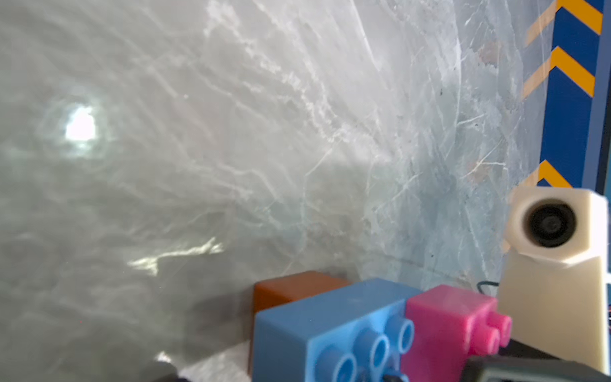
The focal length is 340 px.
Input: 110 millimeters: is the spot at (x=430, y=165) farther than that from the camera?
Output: Yes.
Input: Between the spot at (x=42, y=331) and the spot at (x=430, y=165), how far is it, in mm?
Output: Looks like 204 millimeters.
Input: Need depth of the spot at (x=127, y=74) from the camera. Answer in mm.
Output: The camera is 77 millimeters from the spot at (x=127, y=74).
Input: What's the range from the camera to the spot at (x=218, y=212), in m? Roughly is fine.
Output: Around 0.10 meters.
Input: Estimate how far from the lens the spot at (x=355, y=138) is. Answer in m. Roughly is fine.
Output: 0.15 meters from the camera.
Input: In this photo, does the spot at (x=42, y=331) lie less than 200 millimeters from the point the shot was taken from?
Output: Yes.
